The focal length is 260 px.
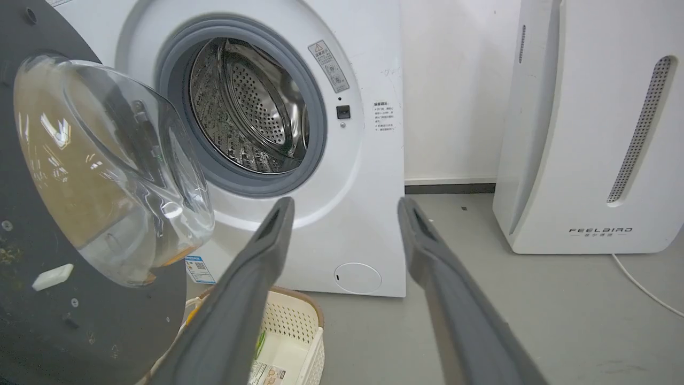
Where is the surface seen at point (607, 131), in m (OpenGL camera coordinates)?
(0.529, 0.114, -0.495)

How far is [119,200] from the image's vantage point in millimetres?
251

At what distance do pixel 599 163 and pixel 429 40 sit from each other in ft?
1.78

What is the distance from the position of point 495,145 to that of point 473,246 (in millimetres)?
372

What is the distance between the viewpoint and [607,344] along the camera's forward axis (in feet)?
1.64

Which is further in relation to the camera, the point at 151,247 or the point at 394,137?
the point at 394,137

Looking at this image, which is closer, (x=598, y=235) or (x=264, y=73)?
(x=598, y=235)

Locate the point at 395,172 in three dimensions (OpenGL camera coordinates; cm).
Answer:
(9.7, 3.1, -46.3)

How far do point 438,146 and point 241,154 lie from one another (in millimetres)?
677

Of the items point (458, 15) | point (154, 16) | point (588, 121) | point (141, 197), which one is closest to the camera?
point (141, 197)

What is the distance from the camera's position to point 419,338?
0.58 m

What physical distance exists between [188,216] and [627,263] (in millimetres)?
991

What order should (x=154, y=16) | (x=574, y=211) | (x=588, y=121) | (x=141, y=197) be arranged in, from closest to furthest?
(x=141, y=197) → (x=154, y=16) → (x=588, y=121) → (x=574, y=211)

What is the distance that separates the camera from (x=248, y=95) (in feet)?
2.80

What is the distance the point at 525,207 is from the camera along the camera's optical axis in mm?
653

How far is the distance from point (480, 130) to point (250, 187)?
2.517ft

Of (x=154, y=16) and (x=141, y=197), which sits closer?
(x=141, y=197)

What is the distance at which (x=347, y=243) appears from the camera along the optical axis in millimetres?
575

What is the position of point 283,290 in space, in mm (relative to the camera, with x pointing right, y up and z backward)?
(-118, -209, -545)

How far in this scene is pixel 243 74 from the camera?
2.697ft

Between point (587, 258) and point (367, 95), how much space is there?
0.76 metres

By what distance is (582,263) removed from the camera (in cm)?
66.9

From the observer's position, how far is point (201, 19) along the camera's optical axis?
1.353ft
